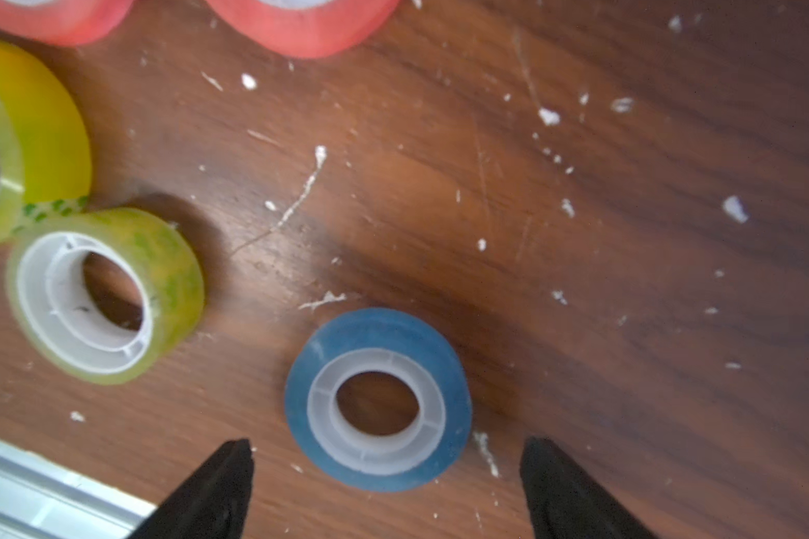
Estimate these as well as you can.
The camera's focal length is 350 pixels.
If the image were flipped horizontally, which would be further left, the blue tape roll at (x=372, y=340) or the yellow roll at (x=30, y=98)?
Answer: the blue tape roll
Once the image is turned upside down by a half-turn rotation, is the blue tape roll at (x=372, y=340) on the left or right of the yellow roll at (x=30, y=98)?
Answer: left
